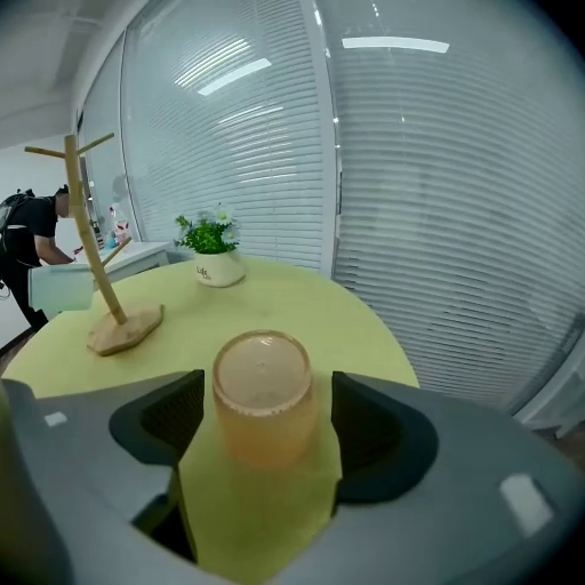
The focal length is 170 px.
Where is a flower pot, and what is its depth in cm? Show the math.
Position in the image: (222, 269)
Edges: (195, 270), (244, 267)
Size in pixels = √((244 − 195)² + (270 − 267)²) = 49 px
True size ≈ 11.6 cm
Depth = focal length × true size ÷ size in pixels = 170 × 11.6 ÷ 49 = 40.2 cm
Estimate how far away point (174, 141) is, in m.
0.522
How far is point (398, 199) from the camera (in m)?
0.315
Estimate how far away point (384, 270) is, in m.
0.404
